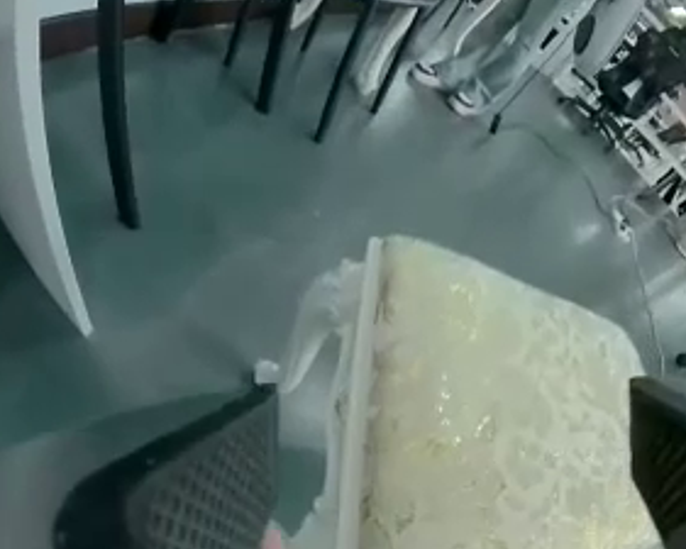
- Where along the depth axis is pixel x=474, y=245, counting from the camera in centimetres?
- About 103.4 centimetres
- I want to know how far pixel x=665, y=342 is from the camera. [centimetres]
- About 132.4 centimetres
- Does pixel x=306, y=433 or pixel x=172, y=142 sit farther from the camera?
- Pixel x=172, y=142
